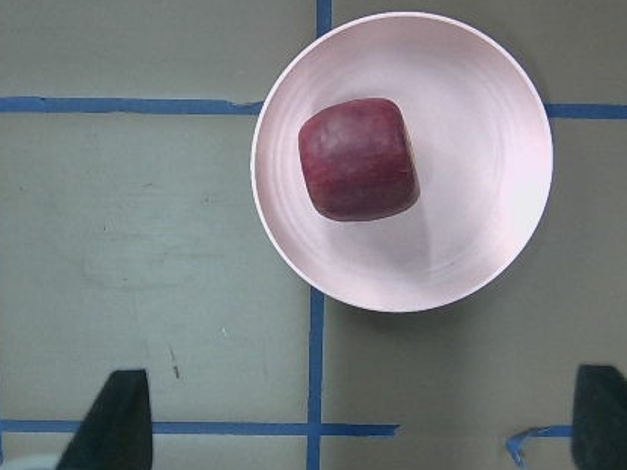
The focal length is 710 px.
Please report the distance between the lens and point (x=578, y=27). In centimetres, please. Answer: 46.7 centimetres or so.
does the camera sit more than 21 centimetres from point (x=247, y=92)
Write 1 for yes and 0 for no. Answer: 1
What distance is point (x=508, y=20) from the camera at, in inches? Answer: Roughly 18.3 inches.
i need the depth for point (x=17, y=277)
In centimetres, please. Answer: Looks like 50.3 centimetres.
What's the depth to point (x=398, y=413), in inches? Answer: Depth: 20.9 inches.
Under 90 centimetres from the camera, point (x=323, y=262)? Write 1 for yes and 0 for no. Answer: 1
